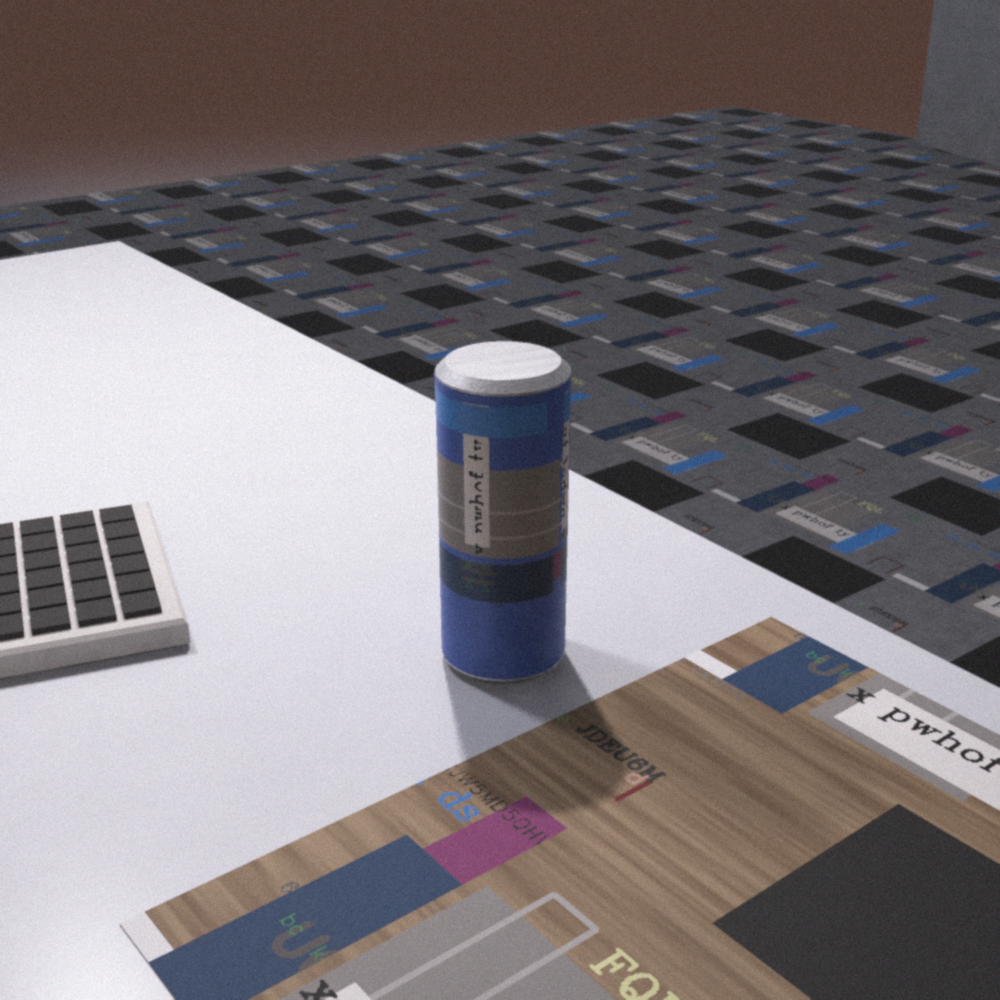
[request] For this image, determine the depth of the can at <503, 508>. In mm, please. Format: JSON
[reply] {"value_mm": 511}
[request] Tell me how far into the scene point <191, 196> sits, measured from the camera. In mm, please. Format: JSON
[reply] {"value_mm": 4522}
[request] Measure how much further back point <515, 418> is relative to point <102, 994>. In mm, please. Format: JSON
[reply] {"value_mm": 98}
[request] Please report the distance between the lens and point <475, 574>. In mm, please. Format: JSON
[reply] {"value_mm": 526}
